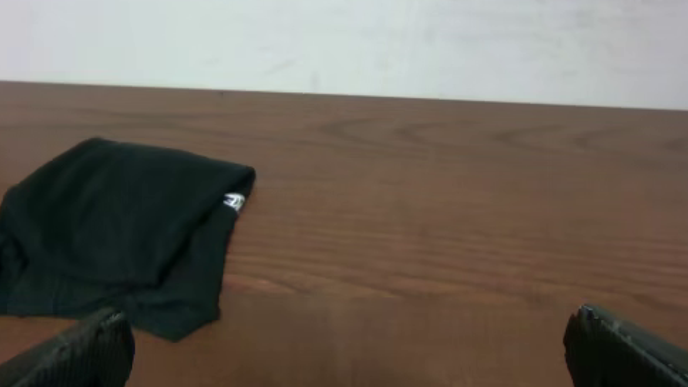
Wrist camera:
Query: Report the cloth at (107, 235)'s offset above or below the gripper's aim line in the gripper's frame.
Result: down by 4.5 in
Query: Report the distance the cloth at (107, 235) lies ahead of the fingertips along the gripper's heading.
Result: 7.8 in
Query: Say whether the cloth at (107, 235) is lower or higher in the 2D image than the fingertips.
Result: higher
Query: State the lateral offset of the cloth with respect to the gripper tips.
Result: left by 6.8 in
